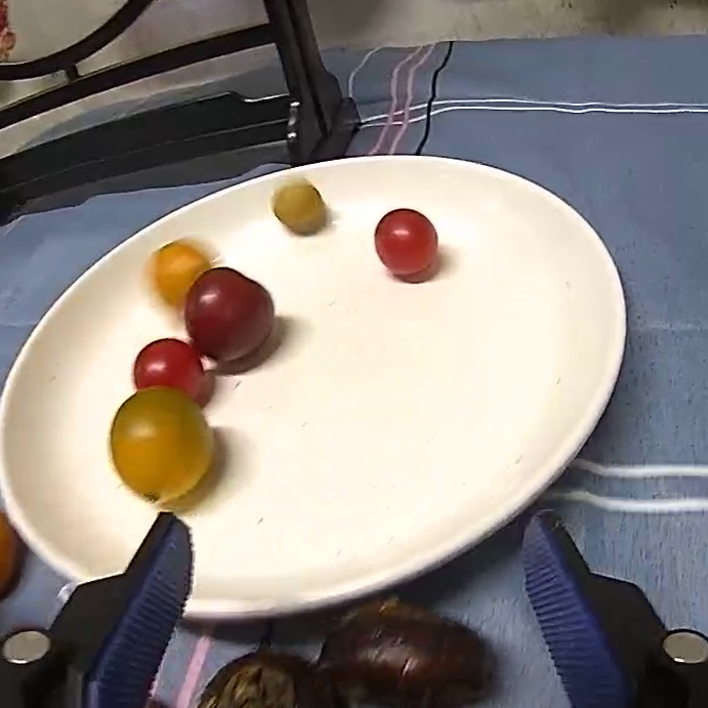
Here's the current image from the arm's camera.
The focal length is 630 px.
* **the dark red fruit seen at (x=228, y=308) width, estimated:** 4 cm
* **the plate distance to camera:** 23 cm
